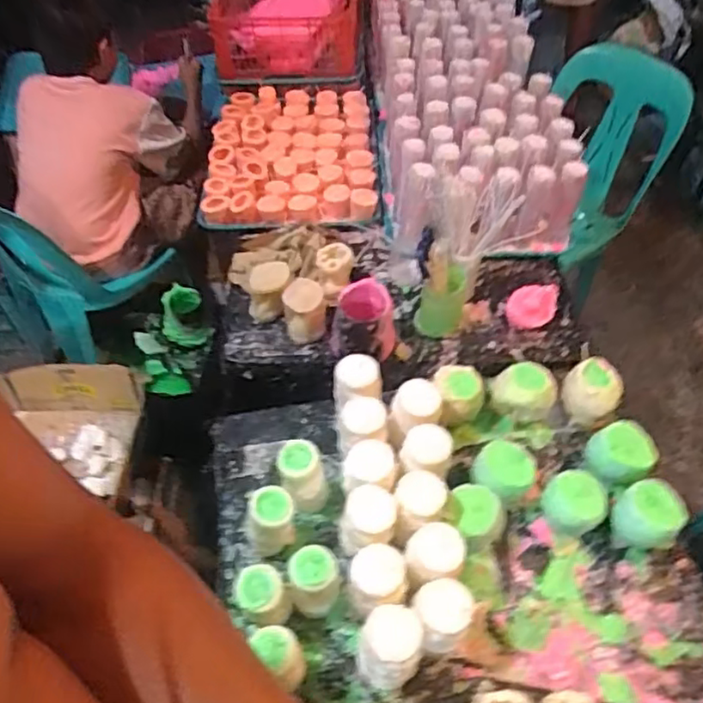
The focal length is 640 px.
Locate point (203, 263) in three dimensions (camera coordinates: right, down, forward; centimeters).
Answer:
(-37.9, -22.5, 162.9)

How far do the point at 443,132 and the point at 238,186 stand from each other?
0.38m

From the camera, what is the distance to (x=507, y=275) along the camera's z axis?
1112 millimetres

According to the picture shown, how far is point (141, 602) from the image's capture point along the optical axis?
0.39m

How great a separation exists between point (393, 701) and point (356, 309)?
537 millimetres

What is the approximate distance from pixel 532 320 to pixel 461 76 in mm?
544

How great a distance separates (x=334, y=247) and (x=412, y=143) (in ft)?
0.80

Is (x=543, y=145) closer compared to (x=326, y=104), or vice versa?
(x=543, y=145)

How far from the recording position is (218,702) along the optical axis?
0.38m

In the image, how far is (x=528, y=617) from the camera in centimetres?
75.8

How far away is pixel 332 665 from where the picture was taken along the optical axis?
724 mm

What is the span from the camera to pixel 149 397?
133.1 cm

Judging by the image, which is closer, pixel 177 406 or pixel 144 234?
pixel 177 406

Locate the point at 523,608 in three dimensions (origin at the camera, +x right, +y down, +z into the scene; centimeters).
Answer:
(20.7, 30.8, 76.5)

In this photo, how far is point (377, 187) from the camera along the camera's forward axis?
1.20 m

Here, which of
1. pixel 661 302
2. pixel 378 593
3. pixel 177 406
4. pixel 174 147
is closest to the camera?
pixel 378 593

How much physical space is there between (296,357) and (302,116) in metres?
0.60

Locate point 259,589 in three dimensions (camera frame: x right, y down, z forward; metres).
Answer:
(-0.095, 0.248, 0.661)

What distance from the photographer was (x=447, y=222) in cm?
100.4

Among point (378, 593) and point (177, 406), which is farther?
point (177, 406)

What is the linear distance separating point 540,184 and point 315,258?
38.9cm

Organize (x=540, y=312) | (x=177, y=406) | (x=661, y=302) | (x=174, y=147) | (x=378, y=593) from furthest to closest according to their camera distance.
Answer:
(x=661, y=302), (x=174, y=147), (x=177, y=406), (x=540, y=312), (x=378, y=593)

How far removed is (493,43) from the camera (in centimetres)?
133.5
